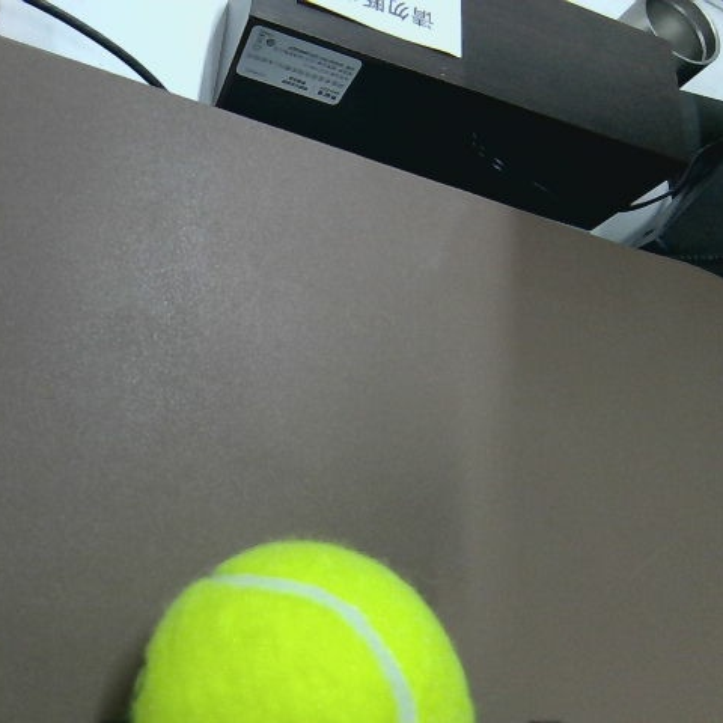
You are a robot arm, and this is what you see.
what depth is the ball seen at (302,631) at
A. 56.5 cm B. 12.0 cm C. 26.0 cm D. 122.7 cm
B. 12.0 cm
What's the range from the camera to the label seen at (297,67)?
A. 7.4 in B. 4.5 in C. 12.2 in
C. 12.2 in
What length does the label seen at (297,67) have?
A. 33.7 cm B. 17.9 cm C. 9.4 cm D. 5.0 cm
D. 5.0 cm
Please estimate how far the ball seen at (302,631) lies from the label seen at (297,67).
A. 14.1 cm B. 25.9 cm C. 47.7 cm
B. 25.9 cm
